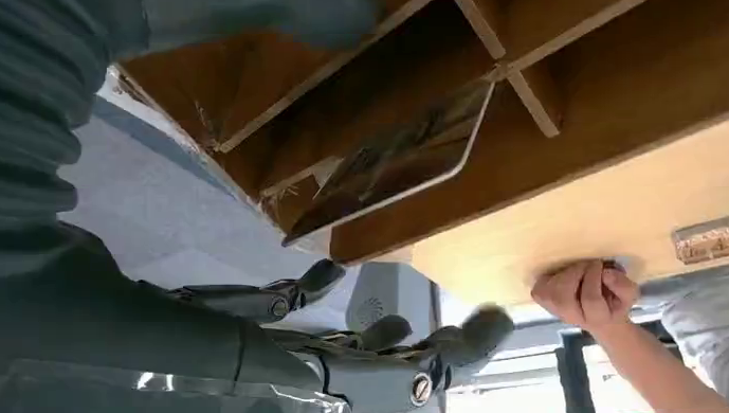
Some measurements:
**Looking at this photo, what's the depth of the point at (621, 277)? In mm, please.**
487 millimeters

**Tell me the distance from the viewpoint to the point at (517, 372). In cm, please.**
351.2 centimeters

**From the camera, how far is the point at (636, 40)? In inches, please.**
4.9 inches

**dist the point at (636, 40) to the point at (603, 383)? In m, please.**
3.815 meters

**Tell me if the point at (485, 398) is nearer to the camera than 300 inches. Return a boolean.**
true

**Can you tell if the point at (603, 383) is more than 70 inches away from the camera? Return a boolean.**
true

